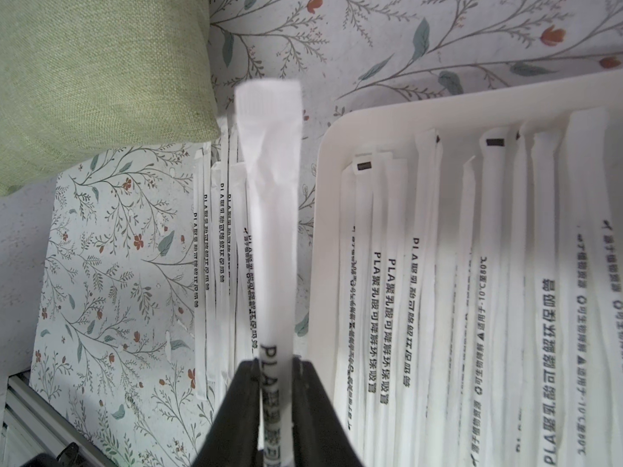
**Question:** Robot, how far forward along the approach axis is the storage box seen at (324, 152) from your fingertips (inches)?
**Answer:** The storage box seen at (324, 152) is 5.6in ahead.

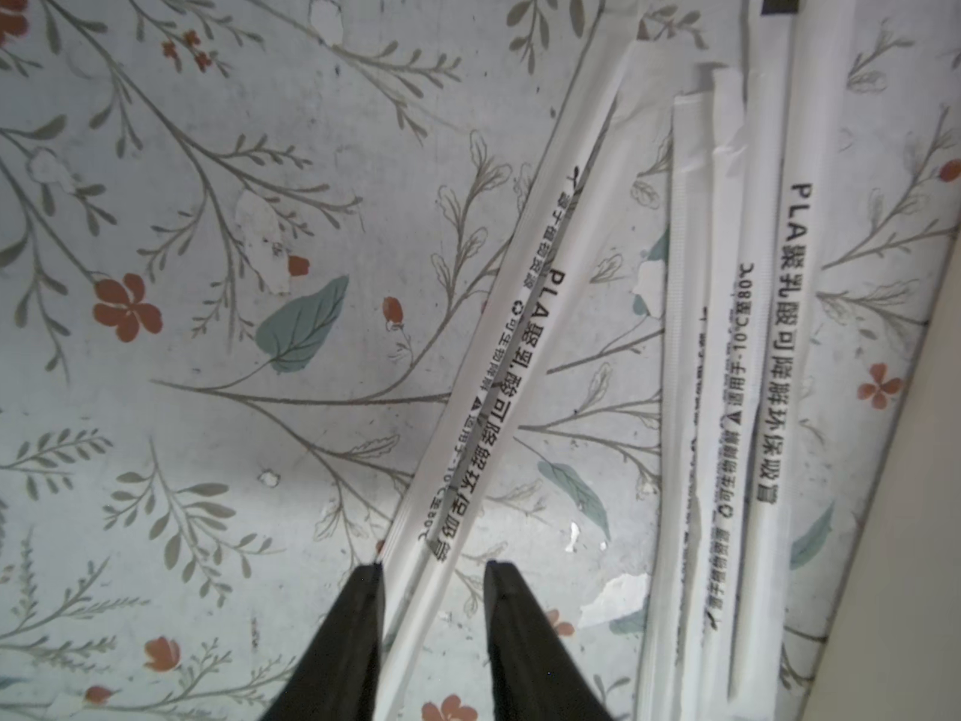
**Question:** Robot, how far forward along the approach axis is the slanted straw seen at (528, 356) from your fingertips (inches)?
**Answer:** The slanted straw seen at (528, 356) is 1.7in ahead.

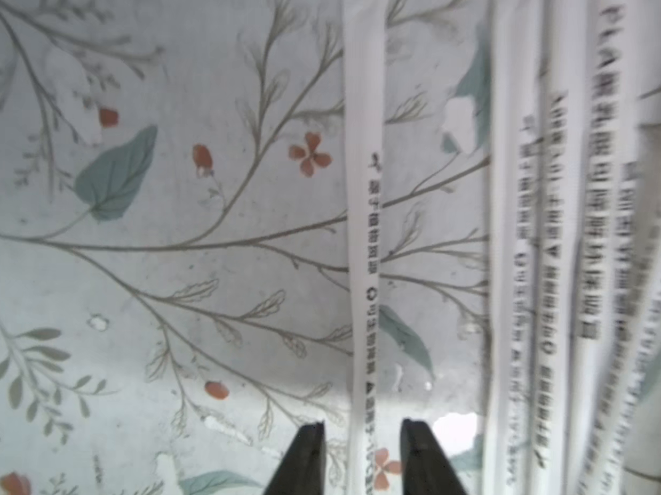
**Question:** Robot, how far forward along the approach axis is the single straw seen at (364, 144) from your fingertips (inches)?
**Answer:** The single straw seen at (364, 144) is 1.7in ahead.

